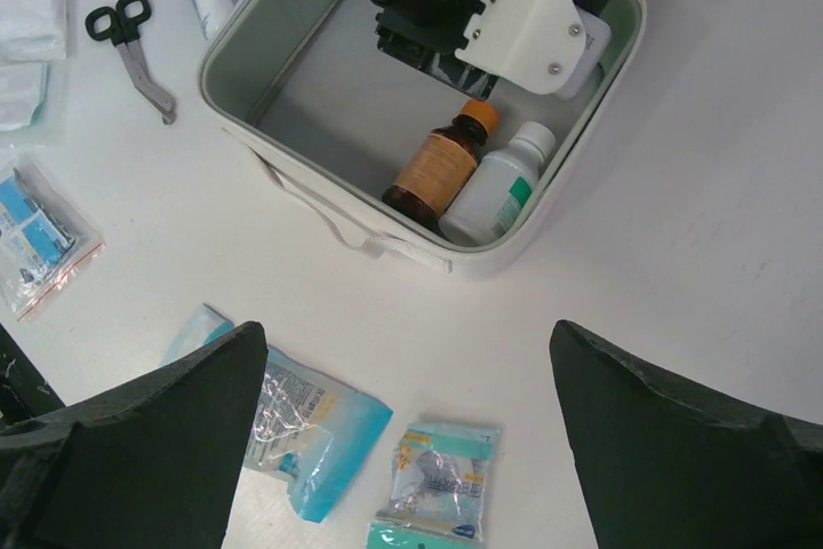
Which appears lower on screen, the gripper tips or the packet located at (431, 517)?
the packet located at (431, 517)
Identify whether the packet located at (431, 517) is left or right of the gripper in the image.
right
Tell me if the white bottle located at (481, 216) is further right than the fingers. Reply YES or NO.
YES
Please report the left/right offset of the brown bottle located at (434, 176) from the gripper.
18 millimetres to the right
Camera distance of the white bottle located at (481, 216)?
330 millimetres
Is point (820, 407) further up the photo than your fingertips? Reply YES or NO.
NO
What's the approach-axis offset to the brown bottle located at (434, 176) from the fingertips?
187 millimetres
